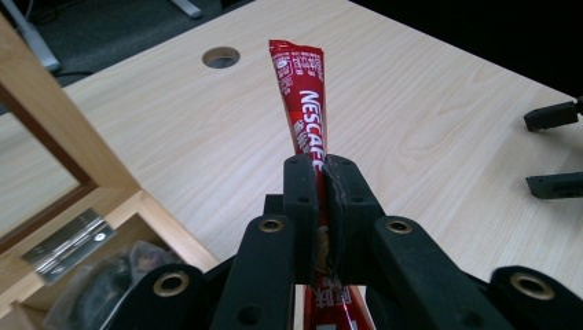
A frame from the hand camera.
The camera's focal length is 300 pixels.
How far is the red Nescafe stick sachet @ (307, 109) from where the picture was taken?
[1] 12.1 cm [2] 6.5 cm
[1]
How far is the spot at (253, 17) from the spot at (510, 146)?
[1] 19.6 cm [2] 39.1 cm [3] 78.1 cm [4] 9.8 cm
[2]
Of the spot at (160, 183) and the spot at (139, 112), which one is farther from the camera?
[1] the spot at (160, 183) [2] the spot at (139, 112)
[2]
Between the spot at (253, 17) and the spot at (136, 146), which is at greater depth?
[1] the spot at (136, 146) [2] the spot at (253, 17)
[2]
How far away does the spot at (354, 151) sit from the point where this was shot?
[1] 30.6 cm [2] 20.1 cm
[1]
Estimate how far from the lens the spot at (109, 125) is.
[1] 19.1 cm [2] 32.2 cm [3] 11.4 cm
[2]
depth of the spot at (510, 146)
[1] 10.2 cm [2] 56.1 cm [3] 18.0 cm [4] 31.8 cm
[4]
